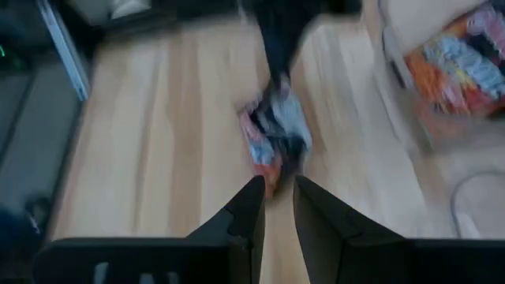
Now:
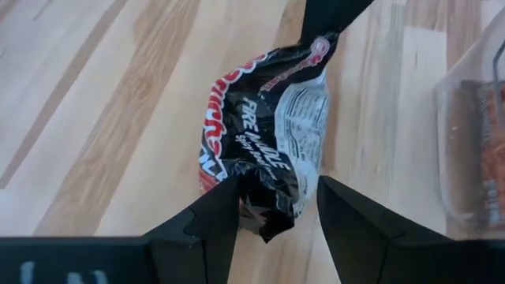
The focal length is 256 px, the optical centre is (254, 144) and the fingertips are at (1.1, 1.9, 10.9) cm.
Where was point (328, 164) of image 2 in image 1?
[315, 135]
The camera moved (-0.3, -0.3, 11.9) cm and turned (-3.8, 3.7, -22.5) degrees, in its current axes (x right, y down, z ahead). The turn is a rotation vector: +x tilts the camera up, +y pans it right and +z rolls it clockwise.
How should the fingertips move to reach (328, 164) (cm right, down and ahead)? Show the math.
Same point in image 1: (315, 135)
Lens distortion: small
With the camera's turn undone = (315, 135) rotated by (3.8, -3.7, 22.5) degrees = (300, 139)
Shift in x = 300 - 328 = -28 px
Pixels from centre = 300 - 254 = 46 px
Depth = (focal length · move right - pixels from centre · move ahead) / shift = (256 · (-0.3) - 46 · 11.9) / (-28) = (-76.8 - 547.4) / (-28) = -624.2 / (-28) = 22.3 cm
Right of the camera = (x - centre x) · depth / focal length = (328 - 254) · 22.3 / 256 = 6.4 cm
Down from the camera = (y - centre y) · depth / focal length = (164 - 144) · 22.3 / 256 = 1.7 cm
Offset = (right, down, depth) - fingertips = (6.4, 1.7, 22.3) - (1.1, 1.9, 10.9) = (5.3, -0.2, 11.4) cm
Is that point where the fingertips would close? no
